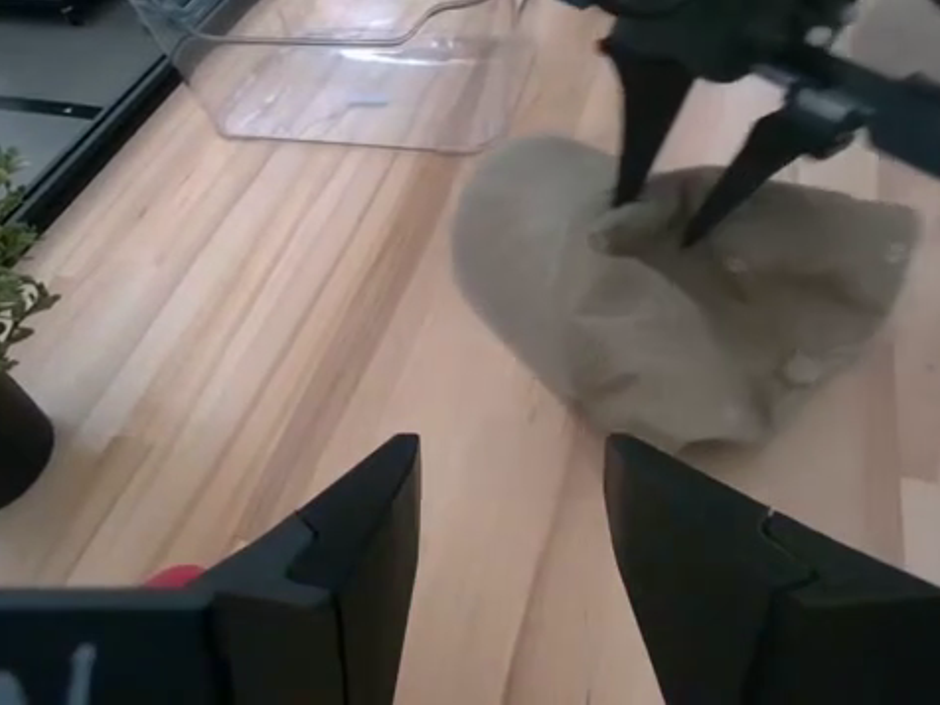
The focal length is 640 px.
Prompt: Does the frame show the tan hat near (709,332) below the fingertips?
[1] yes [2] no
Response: 2

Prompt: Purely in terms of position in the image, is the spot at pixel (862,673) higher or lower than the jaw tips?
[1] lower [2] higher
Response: 1

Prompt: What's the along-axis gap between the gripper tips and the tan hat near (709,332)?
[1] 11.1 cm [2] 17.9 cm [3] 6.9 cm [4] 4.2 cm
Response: 2

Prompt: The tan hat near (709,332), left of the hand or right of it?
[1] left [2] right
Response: 2

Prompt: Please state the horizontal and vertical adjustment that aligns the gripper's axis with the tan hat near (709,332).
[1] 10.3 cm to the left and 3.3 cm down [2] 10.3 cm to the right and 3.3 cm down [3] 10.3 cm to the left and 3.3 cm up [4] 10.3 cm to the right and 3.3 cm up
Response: 2

